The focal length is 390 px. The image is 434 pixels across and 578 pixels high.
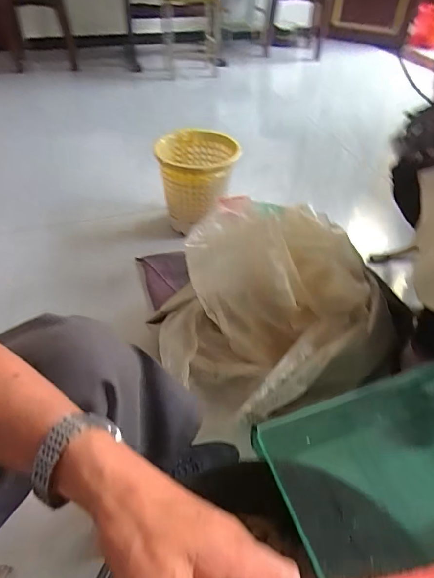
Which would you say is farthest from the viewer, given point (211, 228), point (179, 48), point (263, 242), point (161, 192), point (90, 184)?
point (179, 48)

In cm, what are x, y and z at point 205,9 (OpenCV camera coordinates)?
(-5.9, -141.8, 199.1)

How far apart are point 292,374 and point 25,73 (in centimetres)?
217.9

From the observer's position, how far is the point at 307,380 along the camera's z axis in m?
0.75

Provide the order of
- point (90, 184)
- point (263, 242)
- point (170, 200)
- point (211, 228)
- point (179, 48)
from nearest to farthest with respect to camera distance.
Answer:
point (263, 242) < point (211, 228) < point (170, 200) < point (90, 184) < point (179, 48)

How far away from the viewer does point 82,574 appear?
0.67 meters

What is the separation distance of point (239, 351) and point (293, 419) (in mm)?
475

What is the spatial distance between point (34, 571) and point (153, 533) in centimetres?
62.8

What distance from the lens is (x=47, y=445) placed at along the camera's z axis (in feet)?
0.87

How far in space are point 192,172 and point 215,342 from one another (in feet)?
1.63

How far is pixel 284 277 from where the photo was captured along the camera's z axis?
0.83m

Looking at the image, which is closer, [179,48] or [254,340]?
[254,340]

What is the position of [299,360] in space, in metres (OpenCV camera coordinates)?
(0.153, 0.131, 0.726)

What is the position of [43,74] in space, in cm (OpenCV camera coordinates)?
(-91.1, -112.9, 206.7)

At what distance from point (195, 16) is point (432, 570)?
8.249 feet

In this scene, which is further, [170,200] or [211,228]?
[170,200]

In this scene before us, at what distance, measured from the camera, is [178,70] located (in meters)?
2.43

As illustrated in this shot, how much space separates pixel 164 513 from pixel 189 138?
3.855 ft

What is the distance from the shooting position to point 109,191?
164.3 centimetres

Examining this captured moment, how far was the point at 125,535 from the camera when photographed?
8.66 inches

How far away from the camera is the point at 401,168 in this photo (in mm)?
906

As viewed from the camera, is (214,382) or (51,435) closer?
(51,435)

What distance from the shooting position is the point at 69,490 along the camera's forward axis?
257mm
